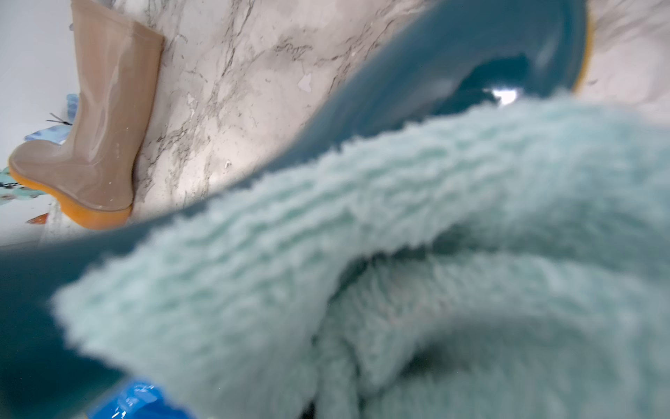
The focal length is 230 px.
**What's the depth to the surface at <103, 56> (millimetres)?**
The distance from the camera to the surface at <103, 56> is 310 millimetres.

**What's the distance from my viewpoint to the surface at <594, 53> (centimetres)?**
Along the camera's viewing axis, the surface at <594, 53> is 12.6 centimetres out.

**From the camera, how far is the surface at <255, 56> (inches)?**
From where the picture was taken, the surface at <255, 56> is about 9.0 inches away.

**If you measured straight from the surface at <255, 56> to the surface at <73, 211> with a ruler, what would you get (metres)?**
The surface at <255, 56> and the surface at <73, 211> sit about 0.338 metres from each other.

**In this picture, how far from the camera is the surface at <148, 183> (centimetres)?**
From the lens, the surface at <148, 183> is about 34.2 centimetres away.

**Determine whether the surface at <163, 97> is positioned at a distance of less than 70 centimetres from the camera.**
yes

